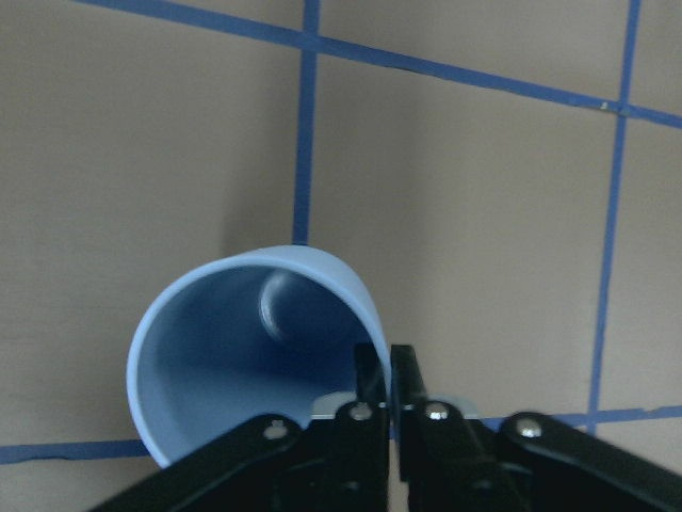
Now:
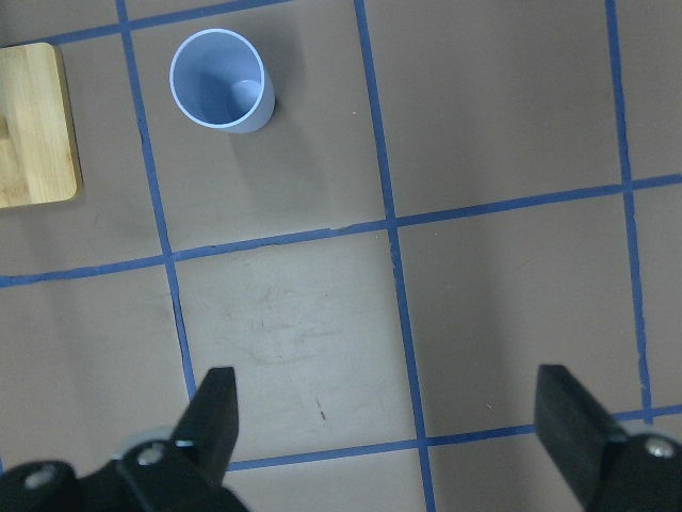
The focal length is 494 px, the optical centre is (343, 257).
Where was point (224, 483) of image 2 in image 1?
out of view
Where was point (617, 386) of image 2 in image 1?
out of view
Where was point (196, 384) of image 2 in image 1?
out of view
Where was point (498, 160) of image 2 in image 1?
[536, 350]
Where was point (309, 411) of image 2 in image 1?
out of view
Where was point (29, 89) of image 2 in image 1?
out of view
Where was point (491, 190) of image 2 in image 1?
[520, 394]
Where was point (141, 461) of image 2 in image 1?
on the gripper
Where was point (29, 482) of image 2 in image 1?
on the gripper
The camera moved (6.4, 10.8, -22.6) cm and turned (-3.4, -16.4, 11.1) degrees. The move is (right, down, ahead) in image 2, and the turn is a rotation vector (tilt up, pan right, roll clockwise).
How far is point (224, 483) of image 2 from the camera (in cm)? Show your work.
Match in image 1: out of view, so can't triangulate
Depth by eye ≈ 52.5 cm
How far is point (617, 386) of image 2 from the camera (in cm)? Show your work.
Match in image 1: out of view, so can't triangulate
Depth by eye ≈ 50.8 cm
